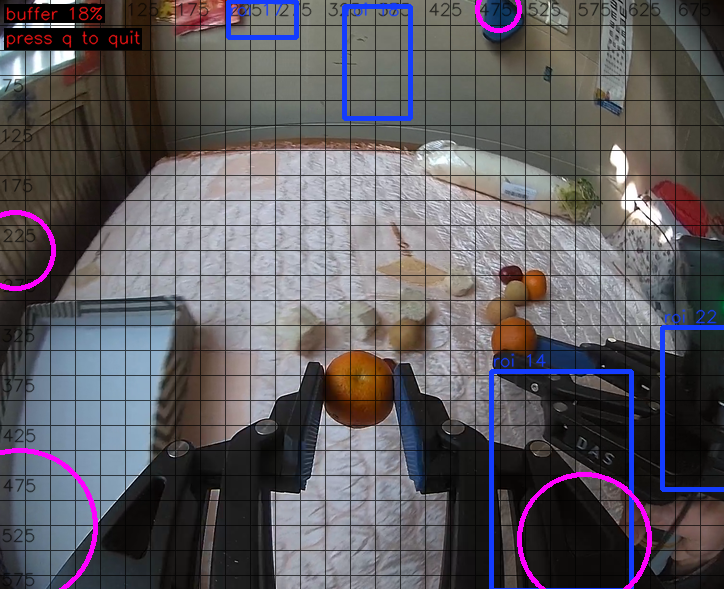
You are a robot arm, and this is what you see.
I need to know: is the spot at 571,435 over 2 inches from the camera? Yes
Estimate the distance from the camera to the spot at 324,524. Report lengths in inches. 5.3
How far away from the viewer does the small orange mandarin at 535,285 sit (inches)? 10.4
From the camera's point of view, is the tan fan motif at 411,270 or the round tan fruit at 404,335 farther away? tan fan motif
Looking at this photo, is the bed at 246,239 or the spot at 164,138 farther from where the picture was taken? spot at 164,138
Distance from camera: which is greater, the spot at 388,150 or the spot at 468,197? spot at 388,150
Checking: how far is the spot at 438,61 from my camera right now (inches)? 21.1
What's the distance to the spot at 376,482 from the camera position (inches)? 6.2
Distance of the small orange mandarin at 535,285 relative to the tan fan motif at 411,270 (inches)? 5.1
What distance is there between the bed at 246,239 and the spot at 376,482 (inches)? 10.4
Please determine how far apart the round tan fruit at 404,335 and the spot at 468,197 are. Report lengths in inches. 11.5
